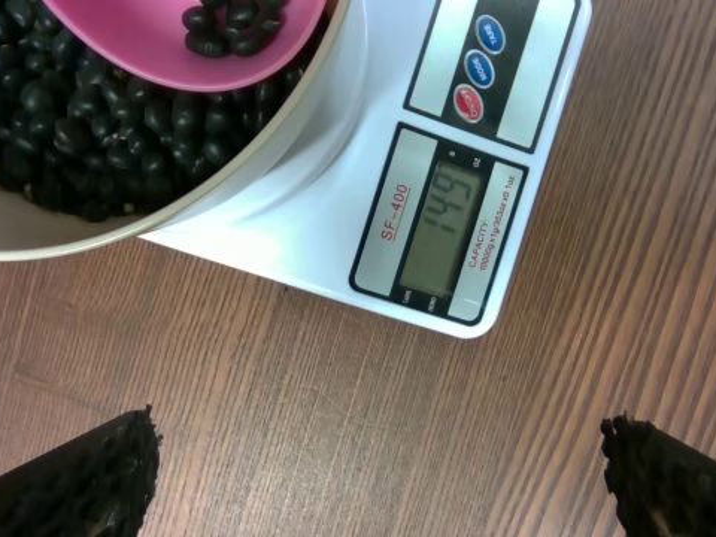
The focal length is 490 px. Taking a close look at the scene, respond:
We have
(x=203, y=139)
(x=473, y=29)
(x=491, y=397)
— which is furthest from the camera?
(x=491, y=397)

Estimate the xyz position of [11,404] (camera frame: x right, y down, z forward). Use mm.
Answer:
(-154, 61, 225)

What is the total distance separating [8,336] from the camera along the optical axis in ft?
0.738

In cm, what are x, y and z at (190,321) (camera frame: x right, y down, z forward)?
(-7.3, 2.3, 21.7)

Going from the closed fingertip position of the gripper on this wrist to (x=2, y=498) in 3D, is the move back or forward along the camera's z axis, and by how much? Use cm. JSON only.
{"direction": "back", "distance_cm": 3.1}

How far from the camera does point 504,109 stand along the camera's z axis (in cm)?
18.7

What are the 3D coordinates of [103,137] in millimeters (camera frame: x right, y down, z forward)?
(-83, -43, 164)

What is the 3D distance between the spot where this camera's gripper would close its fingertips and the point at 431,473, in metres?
0.129

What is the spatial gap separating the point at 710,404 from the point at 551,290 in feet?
0.281

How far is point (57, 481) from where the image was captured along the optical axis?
7.1 cm

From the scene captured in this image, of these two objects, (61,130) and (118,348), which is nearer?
(61,130)

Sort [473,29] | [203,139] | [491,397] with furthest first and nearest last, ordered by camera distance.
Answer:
[491,397] → [473,29] → [203,139]

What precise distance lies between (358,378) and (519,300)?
7.7cm

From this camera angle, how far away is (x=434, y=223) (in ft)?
0.619

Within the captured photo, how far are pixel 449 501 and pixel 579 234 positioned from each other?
129 mm

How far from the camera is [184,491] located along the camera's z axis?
21.8 cm

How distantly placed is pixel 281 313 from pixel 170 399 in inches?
2.43

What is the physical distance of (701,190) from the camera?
7.74 inches

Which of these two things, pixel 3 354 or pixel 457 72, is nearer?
pixel 457 72

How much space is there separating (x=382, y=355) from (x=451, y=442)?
0.048m

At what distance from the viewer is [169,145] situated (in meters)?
0.161

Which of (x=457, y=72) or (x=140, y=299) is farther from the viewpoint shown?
(x=140, y=299)

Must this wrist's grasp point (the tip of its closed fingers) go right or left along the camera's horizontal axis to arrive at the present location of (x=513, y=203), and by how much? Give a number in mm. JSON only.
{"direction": "right", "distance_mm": 56}

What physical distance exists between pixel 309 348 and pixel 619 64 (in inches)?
7.15

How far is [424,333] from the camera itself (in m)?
0.208

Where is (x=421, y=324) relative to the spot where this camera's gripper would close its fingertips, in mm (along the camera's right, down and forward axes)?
(19, -12, 96)

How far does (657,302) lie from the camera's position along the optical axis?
0.652 ft
